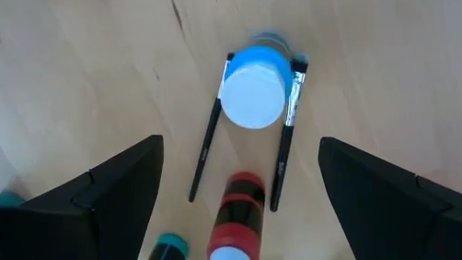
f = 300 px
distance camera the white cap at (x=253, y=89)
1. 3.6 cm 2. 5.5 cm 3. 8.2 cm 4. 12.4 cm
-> 4. 12.4 cm
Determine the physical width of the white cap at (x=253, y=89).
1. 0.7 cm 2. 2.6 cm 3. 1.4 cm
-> 2. 2.6 cm
